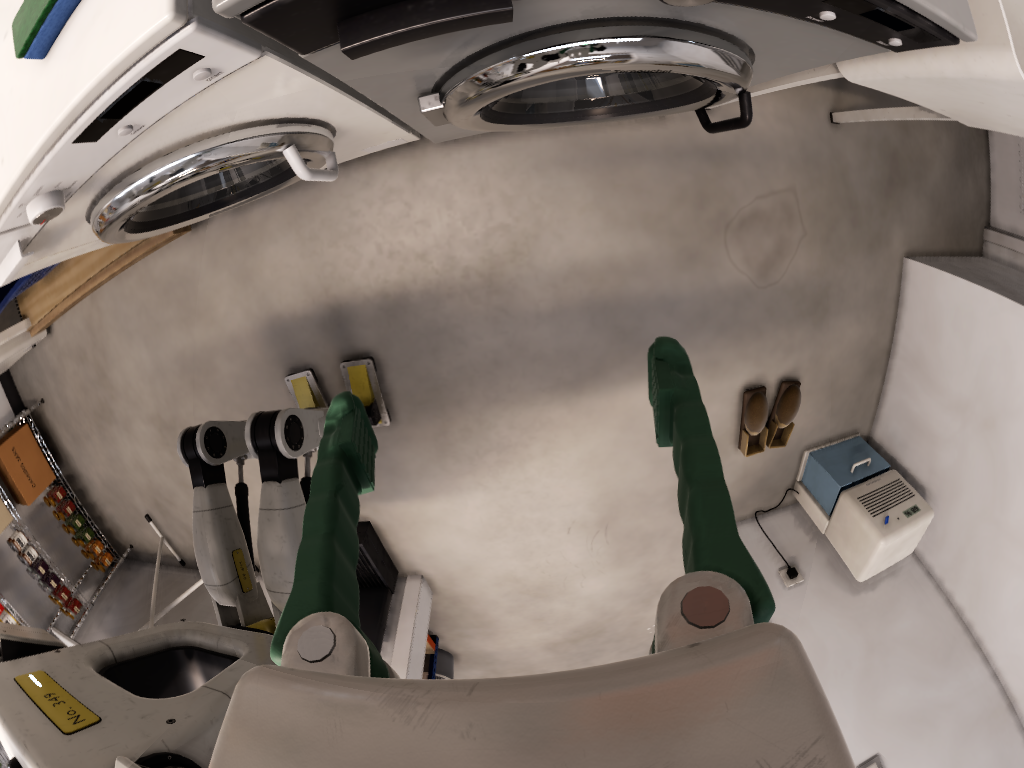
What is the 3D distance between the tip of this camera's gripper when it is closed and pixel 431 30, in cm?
25.4

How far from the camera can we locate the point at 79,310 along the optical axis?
97.2cm

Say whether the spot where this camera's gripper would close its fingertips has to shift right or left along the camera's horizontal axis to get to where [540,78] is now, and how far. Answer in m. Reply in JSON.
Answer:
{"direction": "right", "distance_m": 0.031}

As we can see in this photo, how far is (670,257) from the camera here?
3.306 feet

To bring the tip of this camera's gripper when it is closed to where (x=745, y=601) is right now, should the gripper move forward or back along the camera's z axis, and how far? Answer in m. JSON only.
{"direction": "back", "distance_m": 0.118}

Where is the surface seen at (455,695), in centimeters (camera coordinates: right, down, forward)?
(-0.8, 4.5, 4.6)

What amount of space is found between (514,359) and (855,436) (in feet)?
4.931

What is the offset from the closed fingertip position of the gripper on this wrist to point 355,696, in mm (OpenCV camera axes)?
(-21, 43, -131)

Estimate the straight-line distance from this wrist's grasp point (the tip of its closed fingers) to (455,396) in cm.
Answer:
101.9

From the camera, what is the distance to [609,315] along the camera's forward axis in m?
1.081

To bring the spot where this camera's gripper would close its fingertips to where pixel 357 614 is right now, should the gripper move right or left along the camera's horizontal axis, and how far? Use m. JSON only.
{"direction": "left", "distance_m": 0.039}

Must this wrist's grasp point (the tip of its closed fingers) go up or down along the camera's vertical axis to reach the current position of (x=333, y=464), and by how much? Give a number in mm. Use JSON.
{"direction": "down", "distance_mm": 23}

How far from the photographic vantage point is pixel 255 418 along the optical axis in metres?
0.641

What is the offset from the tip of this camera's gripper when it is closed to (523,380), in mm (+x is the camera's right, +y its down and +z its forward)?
(36, -15, 987)

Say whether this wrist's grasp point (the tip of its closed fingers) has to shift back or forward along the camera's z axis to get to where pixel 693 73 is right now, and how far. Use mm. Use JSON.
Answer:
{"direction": "forward", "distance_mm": 133}

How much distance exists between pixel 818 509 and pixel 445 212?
1.679 metres

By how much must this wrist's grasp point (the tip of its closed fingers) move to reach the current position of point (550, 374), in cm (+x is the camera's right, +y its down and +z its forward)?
(11.3, -3.2, 98.1)

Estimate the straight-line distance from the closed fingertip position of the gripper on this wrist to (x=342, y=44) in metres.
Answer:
0.263

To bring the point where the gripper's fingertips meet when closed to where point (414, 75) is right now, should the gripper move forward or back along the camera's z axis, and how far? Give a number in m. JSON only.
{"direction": "forward", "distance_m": 0.174}

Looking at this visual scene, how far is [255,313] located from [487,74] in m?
1.036
